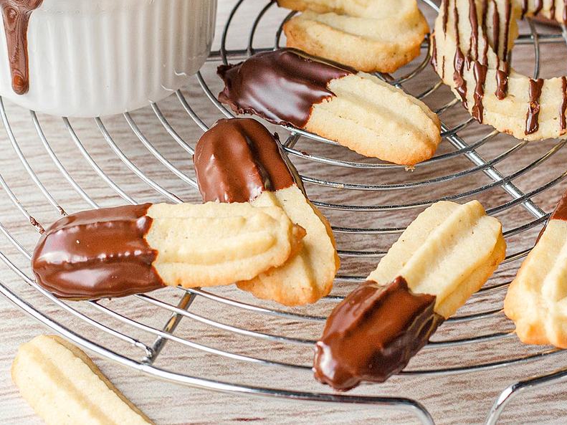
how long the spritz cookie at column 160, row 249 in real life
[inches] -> 2.3 inches.
